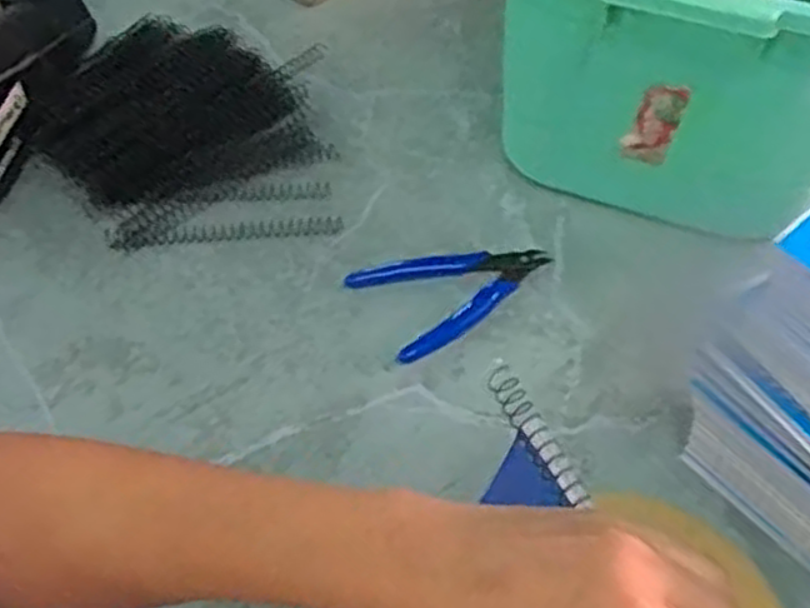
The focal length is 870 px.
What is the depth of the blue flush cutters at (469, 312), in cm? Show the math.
Endpoints: (343, 282), (550, 258)
True size ≈ 13.1 cm
Apparent size = sqrt((550 - 343)^2 + (282 - 258)^2) = 208 px
Depth = focal length * true size / apparent size = 870 * 13.1 / 208 = 54.8 cm
